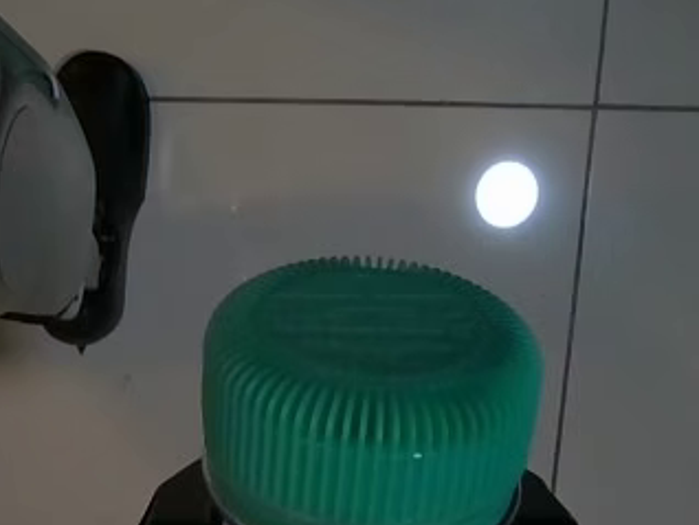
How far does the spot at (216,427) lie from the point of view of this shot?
7 centimeters

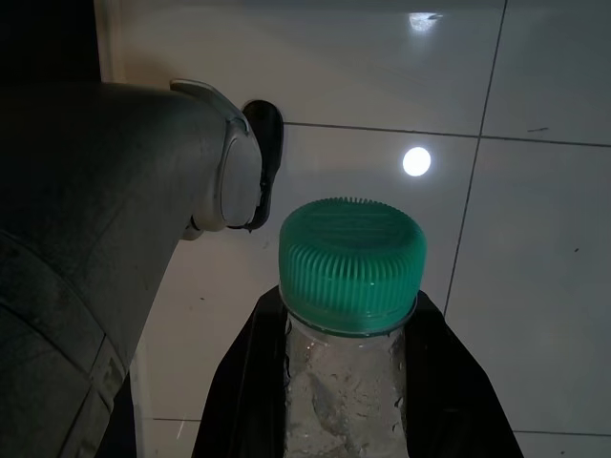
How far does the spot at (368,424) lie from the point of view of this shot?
8 centimeters

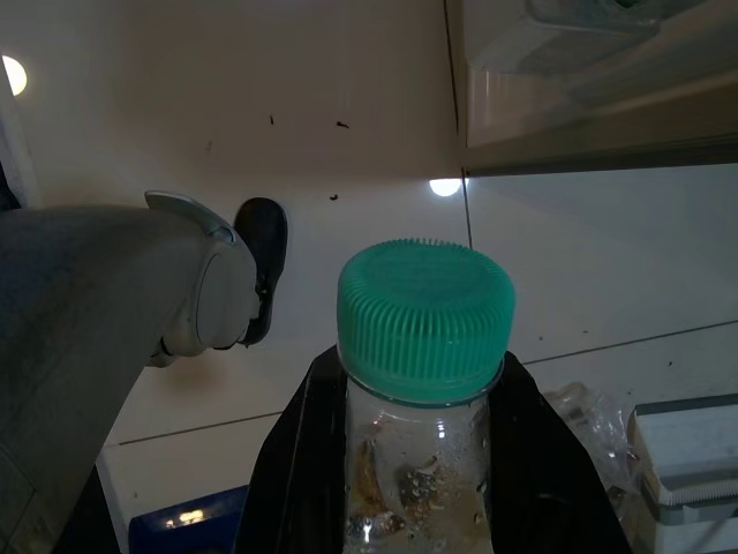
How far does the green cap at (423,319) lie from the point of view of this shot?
7 centimeters

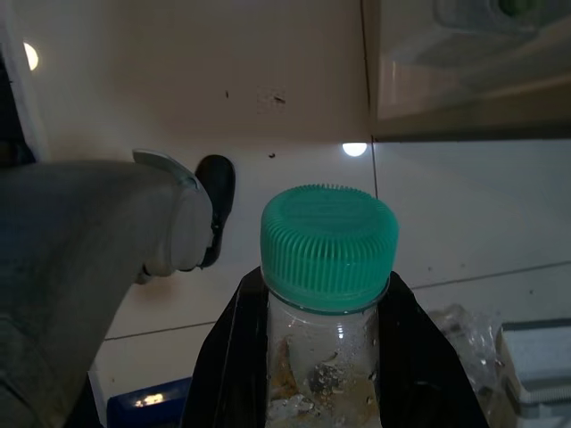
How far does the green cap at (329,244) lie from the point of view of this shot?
7 centimeters

